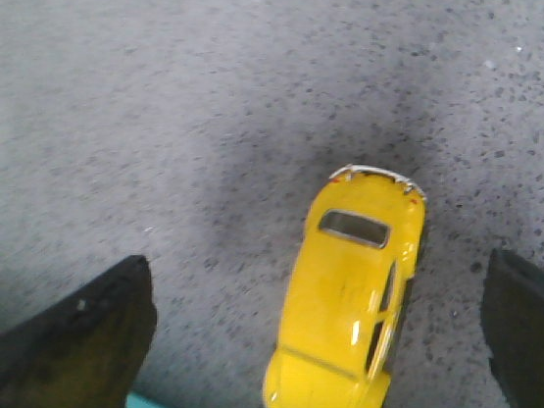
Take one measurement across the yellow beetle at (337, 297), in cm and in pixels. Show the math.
True size ≈ 4.3 cm
Endpoints: (289, 285), (399, 314)
Size in pixels = √((399 − 289)² + (314 − 285)²) = 114 px
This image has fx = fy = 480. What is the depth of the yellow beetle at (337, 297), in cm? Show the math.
Distance from the camera = focal length × true size ÷ size in pixels = 480 × 4.3 ÷ 114 = 18.1 cm
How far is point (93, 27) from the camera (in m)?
0.264
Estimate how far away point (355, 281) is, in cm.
16.2
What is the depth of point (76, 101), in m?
0.263
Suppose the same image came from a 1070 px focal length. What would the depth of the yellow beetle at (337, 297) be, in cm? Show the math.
Distance from the camera = focal length × true size ÷ size in pixels = 1070 × 4.3 ÷ 114 = 40.4 cm
